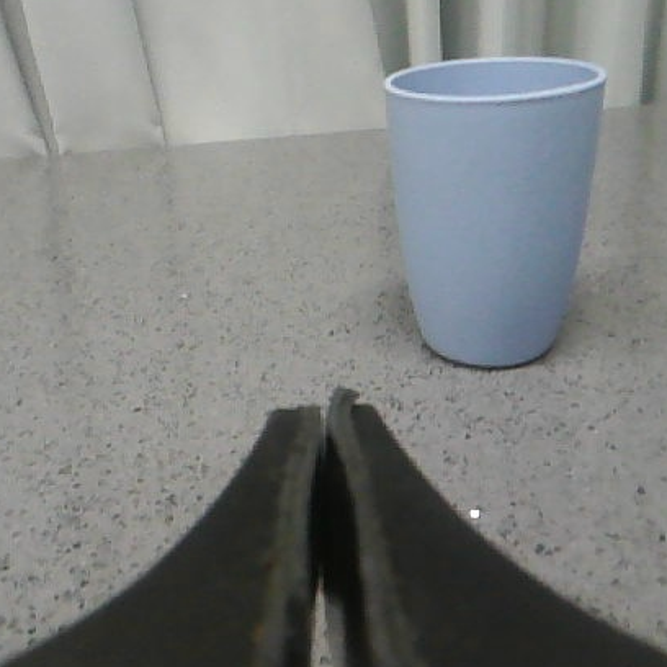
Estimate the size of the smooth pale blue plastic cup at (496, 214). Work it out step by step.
Real size ≈ 12.2 cm
Endpoints: (496, 59), (496, 365)
Apparent size = 365 − 59 = 306 px
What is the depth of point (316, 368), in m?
0.32
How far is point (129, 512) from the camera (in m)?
0.24
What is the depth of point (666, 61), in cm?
71.8
